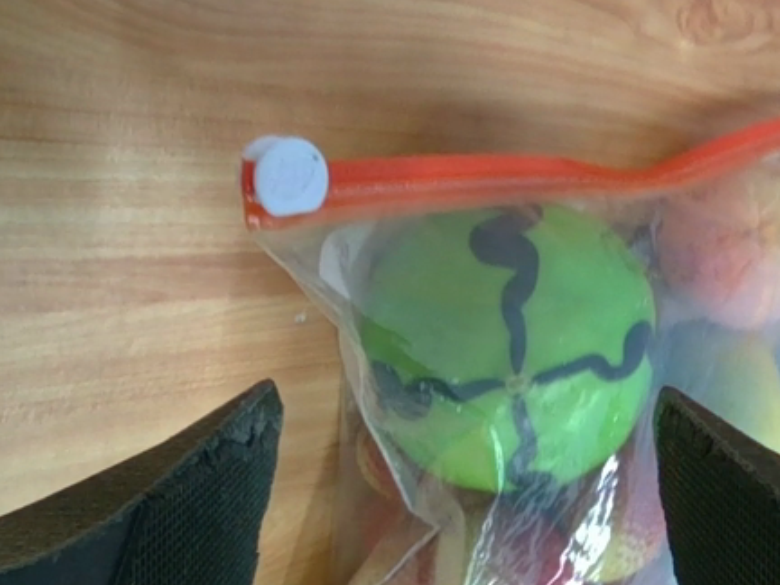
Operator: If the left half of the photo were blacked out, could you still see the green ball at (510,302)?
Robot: yes
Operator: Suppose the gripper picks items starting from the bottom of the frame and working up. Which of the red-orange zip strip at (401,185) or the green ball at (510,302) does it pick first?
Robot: the green ball
